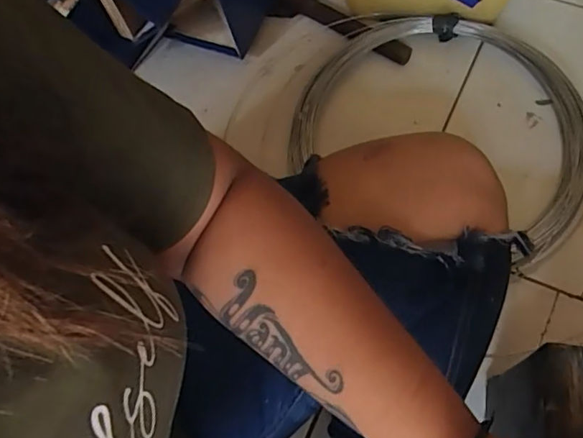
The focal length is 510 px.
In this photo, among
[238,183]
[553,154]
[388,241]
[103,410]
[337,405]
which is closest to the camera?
[103,410]

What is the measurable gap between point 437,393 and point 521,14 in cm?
57.6

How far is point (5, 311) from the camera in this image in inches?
6.39

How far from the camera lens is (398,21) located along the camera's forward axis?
0.611 metres

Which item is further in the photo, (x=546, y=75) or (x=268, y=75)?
(x=268, y=75)

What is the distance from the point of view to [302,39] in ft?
2.166

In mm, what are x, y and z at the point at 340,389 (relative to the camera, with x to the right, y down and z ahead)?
(27, 84, 260)

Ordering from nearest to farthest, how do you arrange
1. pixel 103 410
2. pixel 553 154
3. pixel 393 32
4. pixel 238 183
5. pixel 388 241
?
pixel 103 410, pixel 238 183, pixel 388 241, pixel 553 154, pixel 393 32

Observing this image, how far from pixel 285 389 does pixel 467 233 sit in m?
0.177

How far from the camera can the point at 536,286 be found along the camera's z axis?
0.487m

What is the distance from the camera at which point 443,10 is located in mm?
604

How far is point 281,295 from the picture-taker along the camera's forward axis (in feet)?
0.908

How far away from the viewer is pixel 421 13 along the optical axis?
62.3 centimetres

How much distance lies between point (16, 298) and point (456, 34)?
1.931 ft

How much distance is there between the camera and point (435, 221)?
36.7 centimetres

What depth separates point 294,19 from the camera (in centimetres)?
67.7

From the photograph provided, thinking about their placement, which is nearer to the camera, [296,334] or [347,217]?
[296,334]

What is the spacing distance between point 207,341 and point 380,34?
435 mm

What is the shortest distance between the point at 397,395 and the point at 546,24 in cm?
58.8

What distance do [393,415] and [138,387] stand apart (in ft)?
0.379

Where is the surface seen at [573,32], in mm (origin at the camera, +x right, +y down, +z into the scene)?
(378, -249, 607)

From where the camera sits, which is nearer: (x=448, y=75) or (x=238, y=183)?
(x=238, y=183)

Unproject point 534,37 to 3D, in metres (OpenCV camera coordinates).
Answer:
(0.327, -0.245, 0.619)
